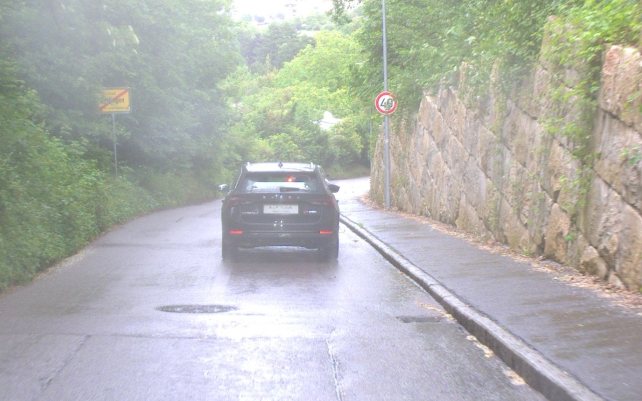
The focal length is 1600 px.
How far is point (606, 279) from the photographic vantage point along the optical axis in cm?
1683

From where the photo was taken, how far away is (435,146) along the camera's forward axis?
122ft

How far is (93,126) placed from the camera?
34743 mm

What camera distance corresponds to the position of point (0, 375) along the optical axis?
11.2 meters

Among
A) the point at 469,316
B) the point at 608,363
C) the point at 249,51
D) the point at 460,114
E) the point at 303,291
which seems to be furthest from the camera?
the point at 249,51

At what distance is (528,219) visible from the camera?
22.7m

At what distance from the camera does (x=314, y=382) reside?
1149 cm

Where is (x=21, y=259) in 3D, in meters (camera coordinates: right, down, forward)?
(-3.46, 0.68, 18.46)

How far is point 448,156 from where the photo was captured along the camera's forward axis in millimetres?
33907

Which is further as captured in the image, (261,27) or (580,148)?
(261,27)

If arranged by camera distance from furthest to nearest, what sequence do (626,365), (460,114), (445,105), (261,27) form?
(261,27) → (445,105) → (460,114) → (626,365)

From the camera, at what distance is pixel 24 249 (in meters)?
19.0

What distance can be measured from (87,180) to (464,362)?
1914 centimetres

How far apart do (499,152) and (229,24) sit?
1301 inches

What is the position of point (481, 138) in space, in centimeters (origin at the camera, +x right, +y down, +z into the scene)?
(285, -109, 2836)

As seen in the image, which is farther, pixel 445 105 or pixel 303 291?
pixel 445 105

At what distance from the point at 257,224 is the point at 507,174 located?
15.0 feet

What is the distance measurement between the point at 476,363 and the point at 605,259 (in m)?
4.85

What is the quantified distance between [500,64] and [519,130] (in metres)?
3.07

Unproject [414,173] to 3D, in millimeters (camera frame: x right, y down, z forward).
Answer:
(2466, -714, 42126)

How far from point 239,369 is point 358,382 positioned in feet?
3.54

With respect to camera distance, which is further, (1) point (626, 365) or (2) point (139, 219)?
(2) point (139, 219)

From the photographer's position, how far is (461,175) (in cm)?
3106
